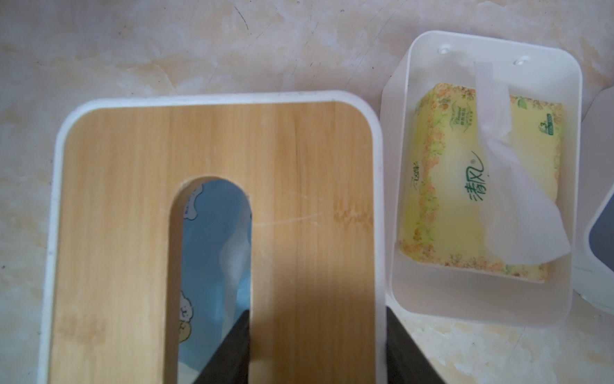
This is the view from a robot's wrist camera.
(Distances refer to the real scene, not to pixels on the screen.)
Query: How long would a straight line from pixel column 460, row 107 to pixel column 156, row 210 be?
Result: That's roughly 19.2 centimetres.
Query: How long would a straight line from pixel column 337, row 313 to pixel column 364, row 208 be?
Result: That's roughly 3.3 centimetres.
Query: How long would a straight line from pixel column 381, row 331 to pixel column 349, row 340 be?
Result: That's roughly 1.1 centimetres.
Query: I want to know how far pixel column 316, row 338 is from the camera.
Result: 7.5 centimetres.
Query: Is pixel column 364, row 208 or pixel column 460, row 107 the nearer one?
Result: Looks like pixel column 364, row 208.
